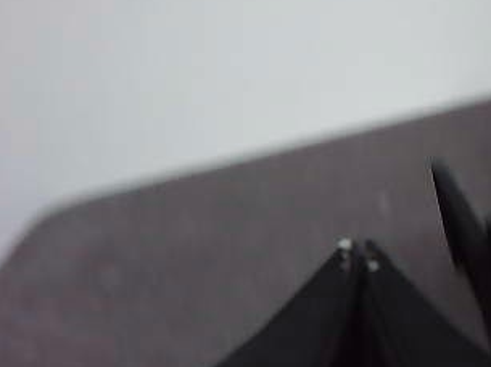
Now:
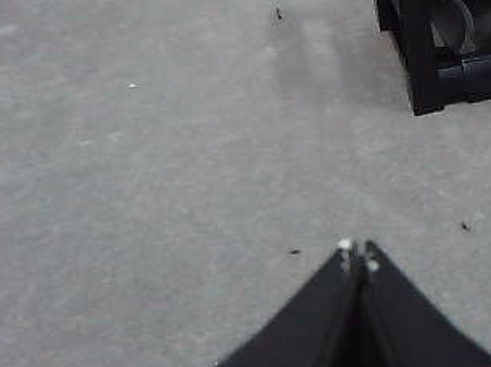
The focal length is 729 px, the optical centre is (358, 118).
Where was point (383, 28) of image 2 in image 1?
[458, 269]
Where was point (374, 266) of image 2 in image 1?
on the gripper
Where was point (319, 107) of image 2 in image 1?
hidden
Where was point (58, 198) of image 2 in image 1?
out of view
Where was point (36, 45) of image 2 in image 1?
[138, 294]
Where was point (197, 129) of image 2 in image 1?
out of view
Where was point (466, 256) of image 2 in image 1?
out of view
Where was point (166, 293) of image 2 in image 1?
out of view
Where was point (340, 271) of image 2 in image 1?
on the gripper
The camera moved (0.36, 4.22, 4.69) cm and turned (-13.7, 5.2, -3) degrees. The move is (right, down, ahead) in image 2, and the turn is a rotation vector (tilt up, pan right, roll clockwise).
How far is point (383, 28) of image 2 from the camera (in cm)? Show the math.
Match in image 1: (458, 269)
Lens distortion: small
Without the rotation = (458, 269) rotated by (13.7, -5.2, 3) degrees = (386, 95)
Disparity in y = 95 − 28 = 67 px
Pixels from centre = 95 − 118 = -23 px
Depth = (focal length × move down − pixels from centre × move ahead) ÷ disparity = (729 × 4.22 − (-23) × 4.69) ÷ 67 = (3076.38 − (-107.87)) ÷ 67 = 3184.25 ÷ 67 = 47.5 cm
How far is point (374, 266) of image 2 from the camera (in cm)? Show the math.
Match in image 1: it moves with the camera, so can't triangulate
Depth ≈ 11.8 cm
